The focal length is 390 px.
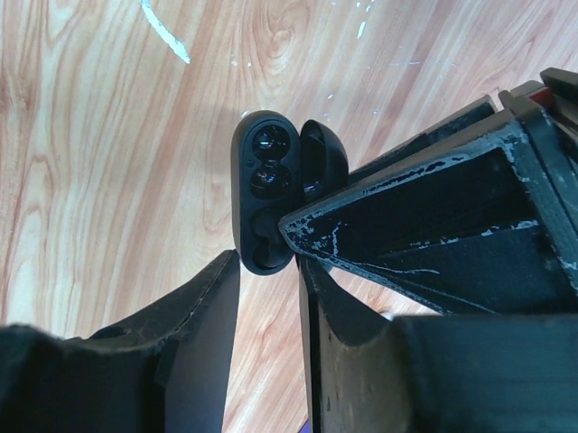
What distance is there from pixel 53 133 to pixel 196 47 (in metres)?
0.071

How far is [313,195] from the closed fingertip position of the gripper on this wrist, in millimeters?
31

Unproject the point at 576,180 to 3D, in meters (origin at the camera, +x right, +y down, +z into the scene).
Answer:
(0.062, -0.008, 0.084)

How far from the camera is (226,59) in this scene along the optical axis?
0.587 feet

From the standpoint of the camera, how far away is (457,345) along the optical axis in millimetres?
33

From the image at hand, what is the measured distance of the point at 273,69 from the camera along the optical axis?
0.194m

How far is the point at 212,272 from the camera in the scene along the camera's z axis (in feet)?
0.382

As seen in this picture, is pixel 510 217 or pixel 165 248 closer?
pixel 510 217

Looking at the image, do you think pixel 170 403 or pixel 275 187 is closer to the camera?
pixel 170 403

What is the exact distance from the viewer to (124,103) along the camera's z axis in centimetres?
16.6

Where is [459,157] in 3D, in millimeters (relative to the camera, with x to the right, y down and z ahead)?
(41, -14, 93)

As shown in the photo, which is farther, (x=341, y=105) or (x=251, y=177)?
(x=341, y=105)

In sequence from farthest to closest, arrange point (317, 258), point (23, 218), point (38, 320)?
point (38, 320) > point (23, 218) > point (317, 258)

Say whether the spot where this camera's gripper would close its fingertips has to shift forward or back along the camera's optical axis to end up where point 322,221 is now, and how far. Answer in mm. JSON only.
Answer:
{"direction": "back", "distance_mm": 20}

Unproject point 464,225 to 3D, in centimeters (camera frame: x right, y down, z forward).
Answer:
(4.8, 0.3, 10.6)

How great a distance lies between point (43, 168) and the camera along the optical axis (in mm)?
163

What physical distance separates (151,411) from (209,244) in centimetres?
17.7

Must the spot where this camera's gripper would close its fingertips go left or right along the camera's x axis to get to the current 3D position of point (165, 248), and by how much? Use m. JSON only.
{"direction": "left", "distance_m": 0.062}

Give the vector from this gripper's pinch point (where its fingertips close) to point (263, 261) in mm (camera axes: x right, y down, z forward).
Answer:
(-2, 1, 7)

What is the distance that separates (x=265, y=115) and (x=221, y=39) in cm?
6.1

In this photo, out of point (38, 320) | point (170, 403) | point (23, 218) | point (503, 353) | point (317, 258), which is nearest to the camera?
point (503, 353)

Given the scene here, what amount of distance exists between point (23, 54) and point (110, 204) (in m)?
0.073

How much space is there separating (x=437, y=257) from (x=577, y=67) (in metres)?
0.350

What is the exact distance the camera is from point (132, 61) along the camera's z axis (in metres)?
0.159

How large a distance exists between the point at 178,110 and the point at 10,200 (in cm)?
8.2

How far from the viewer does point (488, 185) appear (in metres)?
0.099

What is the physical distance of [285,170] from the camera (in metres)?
0.145
